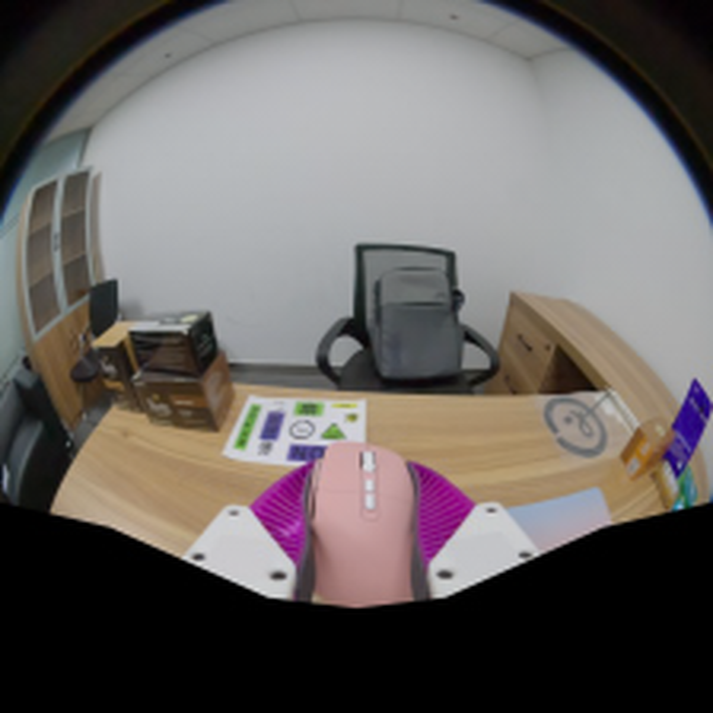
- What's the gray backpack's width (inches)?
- In reality, the gray backpack is 12.6 in wide.
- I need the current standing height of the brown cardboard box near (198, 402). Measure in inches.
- The brown cardboard box near (198, 402) rises 3.8 in from the table.
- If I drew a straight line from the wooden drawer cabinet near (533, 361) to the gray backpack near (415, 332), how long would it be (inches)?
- The segment joining the wooden drawer cabinet near (533, 361) and the gray backpack near (415, 332) has a length of 19.2 in.
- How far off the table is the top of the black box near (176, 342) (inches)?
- Measured up from the table, the highest point of the black box near (176, 342) is at 6.8 in.
